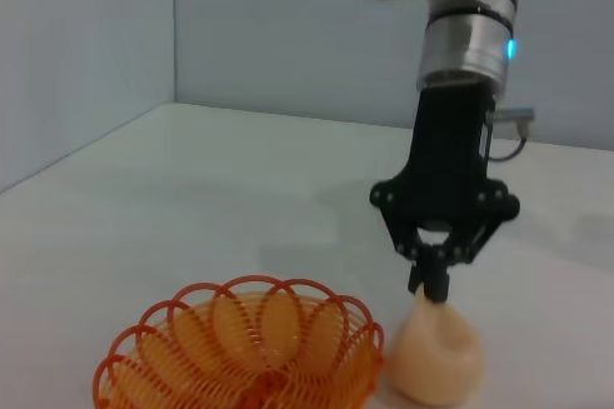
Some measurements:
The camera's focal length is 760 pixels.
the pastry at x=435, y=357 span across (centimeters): 5.3
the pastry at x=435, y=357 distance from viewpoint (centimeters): 42.3
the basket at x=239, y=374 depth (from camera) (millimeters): 431
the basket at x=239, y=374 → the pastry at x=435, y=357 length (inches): 4.3
